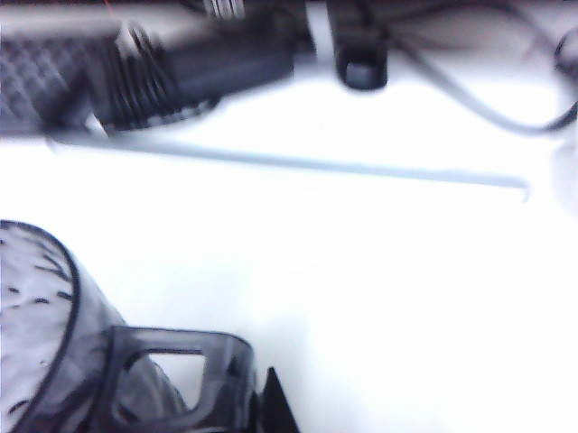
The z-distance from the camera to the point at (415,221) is 22.5 centimetres.
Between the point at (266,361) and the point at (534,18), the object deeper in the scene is the point at (534,18).
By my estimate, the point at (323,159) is 25.9 centimetres from the camera.
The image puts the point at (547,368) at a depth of 16.9 centimetres.
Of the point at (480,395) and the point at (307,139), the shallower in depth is the point at (480,395).
